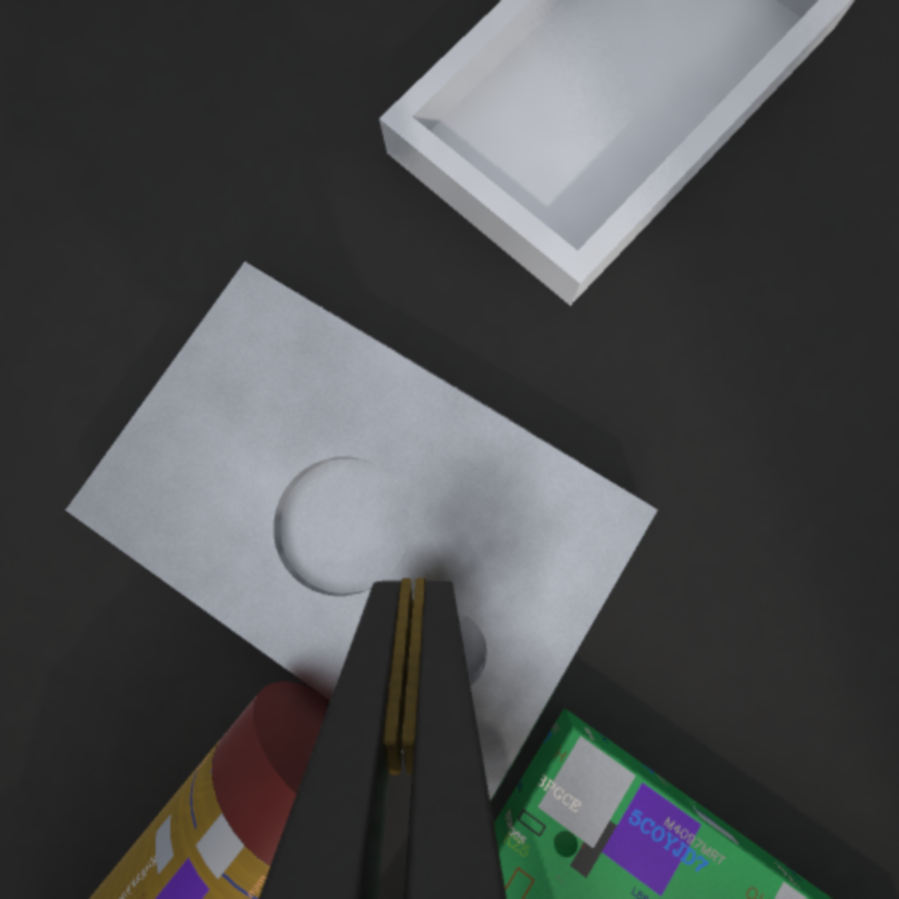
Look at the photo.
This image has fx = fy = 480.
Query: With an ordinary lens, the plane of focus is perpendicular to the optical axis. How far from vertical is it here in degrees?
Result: 81
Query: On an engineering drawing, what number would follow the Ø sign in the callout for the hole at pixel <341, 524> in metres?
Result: 0.042
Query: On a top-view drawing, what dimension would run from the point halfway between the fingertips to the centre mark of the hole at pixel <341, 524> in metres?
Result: 0.030
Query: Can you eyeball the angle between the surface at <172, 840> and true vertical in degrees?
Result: 50
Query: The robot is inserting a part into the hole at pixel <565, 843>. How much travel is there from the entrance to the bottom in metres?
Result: 0.003
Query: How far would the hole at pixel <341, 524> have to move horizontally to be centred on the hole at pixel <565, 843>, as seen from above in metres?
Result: 0.106
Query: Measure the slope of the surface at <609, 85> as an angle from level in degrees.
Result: 0
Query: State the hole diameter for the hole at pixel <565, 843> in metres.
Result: 0.006
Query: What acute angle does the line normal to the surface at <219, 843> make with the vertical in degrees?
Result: 14
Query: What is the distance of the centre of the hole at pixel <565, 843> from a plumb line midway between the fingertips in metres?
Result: 0.078
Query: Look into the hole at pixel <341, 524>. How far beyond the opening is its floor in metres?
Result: 0.005
